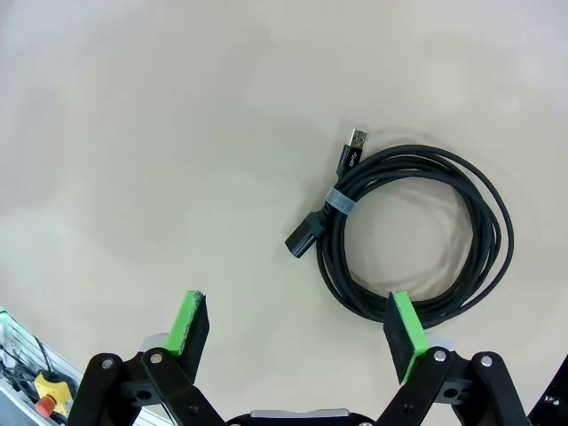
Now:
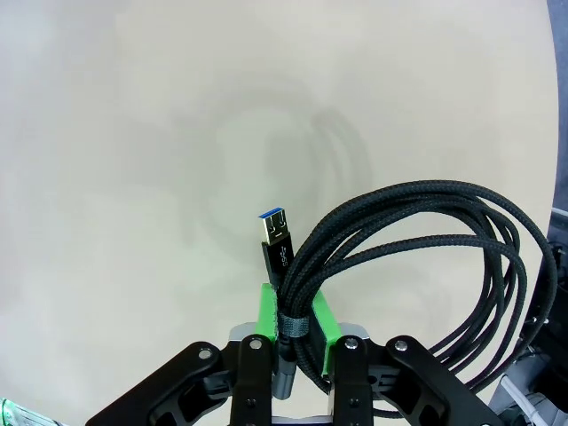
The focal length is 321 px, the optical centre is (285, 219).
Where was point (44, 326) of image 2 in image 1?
[61, 236]
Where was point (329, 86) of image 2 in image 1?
[423, 67]
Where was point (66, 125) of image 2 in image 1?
[154, 41]
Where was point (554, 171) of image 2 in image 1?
out of view
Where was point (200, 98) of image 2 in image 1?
[295, 46]
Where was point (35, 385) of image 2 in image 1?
[28, 298]
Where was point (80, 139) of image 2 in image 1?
[164, 57]
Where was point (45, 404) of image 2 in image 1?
[32, 321]
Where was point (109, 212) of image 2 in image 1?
[170, 132]
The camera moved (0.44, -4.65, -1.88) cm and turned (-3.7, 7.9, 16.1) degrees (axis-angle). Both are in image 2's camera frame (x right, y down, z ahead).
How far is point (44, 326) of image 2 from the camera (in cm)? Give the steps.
Match in image 1: (61, 236)
Lens distortion: too large to triangulate
Depth by eye ≈ 26.7 cm
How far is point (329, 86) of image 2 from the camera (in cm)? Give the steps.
Match in image 1: (423, 67)
Lens distortion: too large to triangulate
Depth by eye ≈ 22.5 cm
